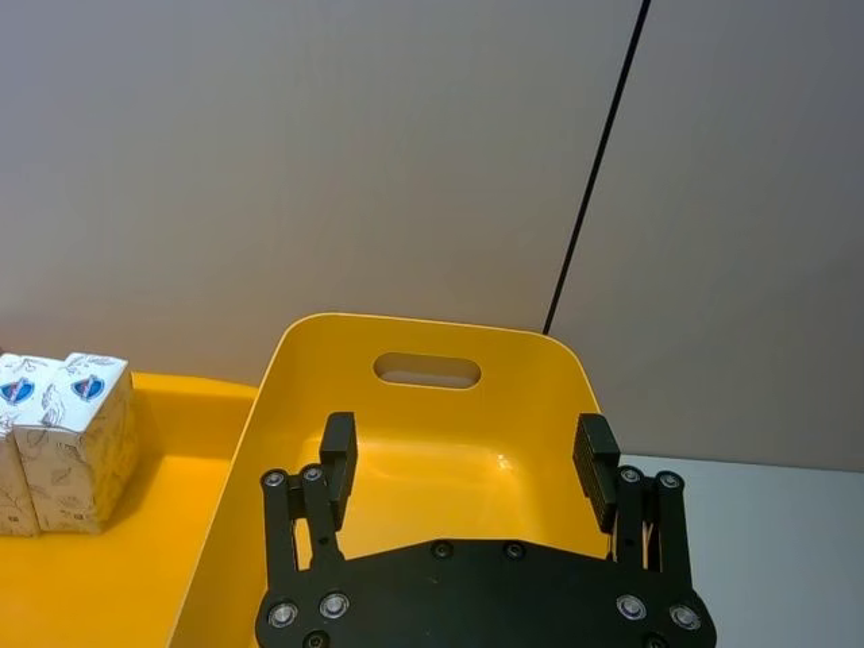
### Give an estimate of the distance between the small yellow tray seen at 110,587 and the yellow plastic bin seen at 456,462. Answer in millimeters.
246 millimeters

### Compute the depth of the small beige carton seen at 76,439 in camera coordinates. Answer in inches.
11.2 inches

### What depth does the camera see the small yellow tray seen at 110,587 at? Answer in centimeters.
31.5 centimeters

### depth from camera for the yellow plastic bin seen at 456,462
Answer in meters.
0.428 meters

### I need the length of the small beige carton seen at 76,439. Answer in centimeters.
11.0 centimeters

